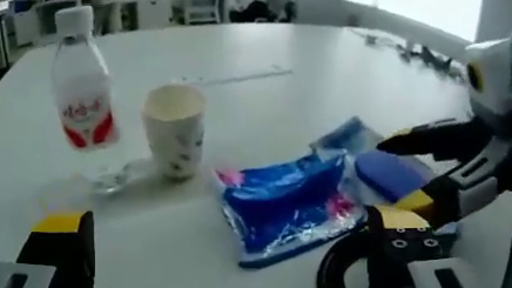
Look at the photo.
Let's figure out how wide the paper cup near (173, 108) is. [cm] 5.3
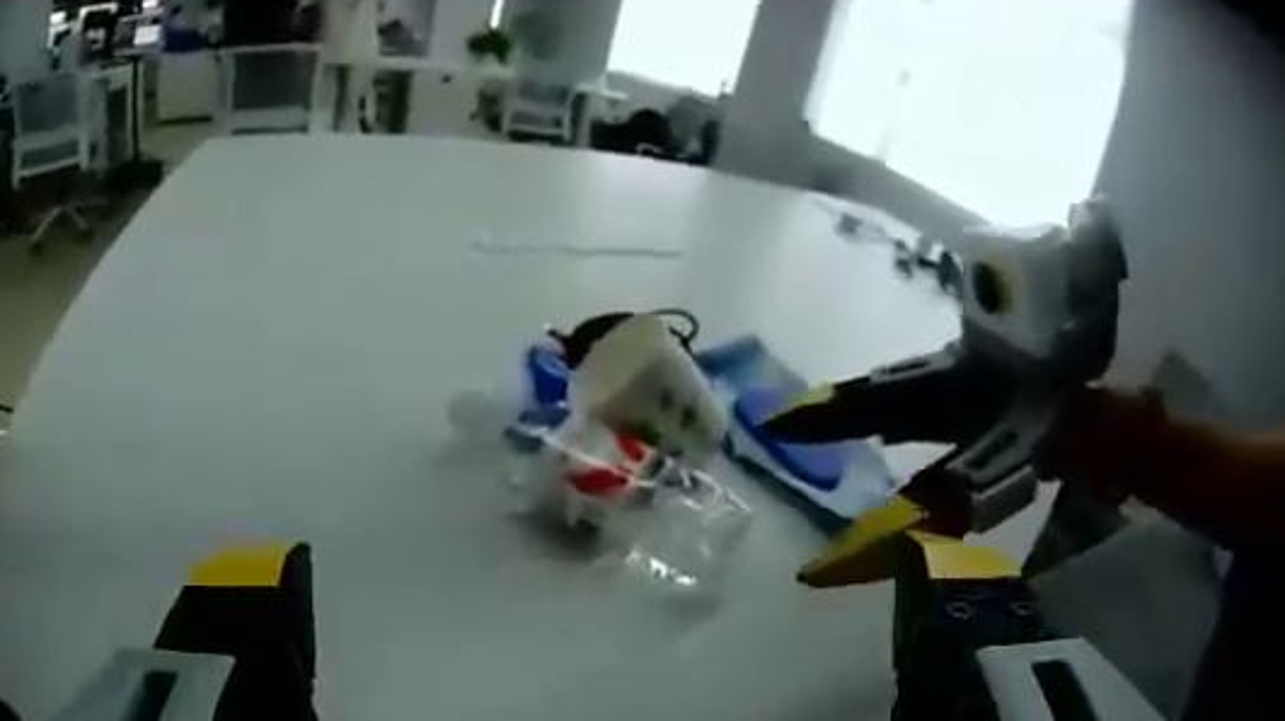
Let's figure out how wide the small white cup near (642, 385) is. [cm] 5.5
